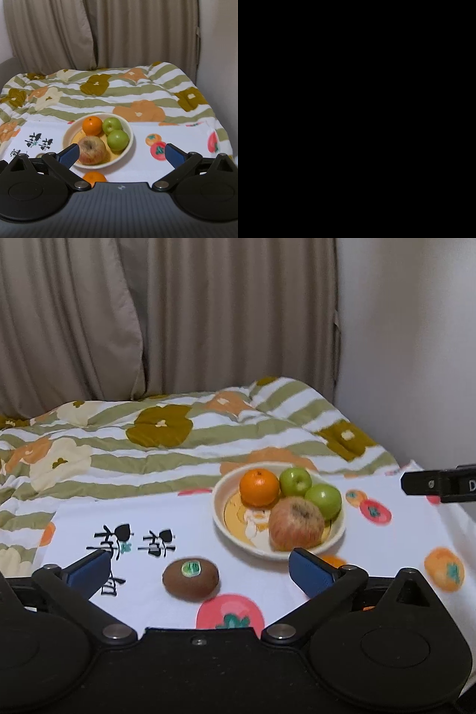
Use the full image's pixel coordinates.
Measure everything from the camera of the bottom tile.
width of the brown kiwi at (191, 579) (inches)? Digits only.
2.6
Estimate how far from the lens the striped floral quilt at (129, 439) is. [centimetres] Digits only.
100.5
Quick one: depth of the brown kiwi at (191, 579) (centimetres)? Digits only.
29.6
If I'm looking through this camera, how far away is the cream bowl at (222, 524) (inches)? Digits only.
14.7
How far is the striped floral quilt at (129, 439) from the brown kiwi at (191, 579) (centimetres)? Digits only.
80.4
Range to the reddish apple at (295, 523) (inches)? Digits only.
12.1
